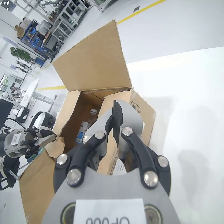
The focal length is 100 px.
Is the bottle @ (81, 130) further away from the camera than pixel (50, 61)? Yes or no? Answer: no
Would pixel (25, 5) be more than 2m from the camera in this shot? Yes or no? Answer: yes
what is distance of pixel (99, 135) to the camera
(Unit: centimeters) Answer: 8.5cm
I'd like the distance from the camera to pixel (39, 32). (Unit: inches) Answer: 168.7in
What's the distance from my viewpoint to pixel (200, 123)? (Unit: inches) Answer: 9.4in
